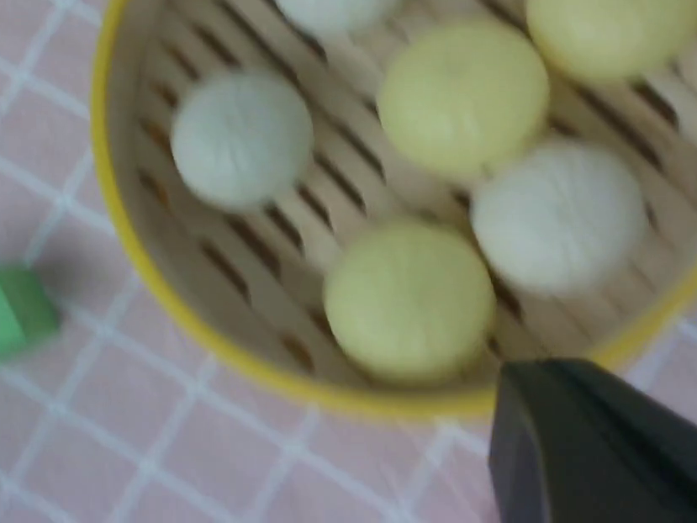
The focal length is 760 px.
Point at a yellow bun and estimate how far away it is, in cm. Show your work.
Position in the image: (407, 288)
Edge pixels: (333, 333), (486, 271)
Apparent size = √((486 - 333)² + (333 - 271)²) = 165 px
Actual size ≈ 5.5 cm
Depth = focal length × actual size / apparent size = 760 × 5.5 / 165 = 25.3 cm
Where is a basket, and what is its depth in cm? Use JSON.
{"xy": [231, 269], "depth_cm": 29.5}
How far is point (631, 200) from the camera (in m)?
0.238
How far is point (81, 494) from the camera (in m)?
0.331
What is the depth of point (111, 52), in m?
0.289
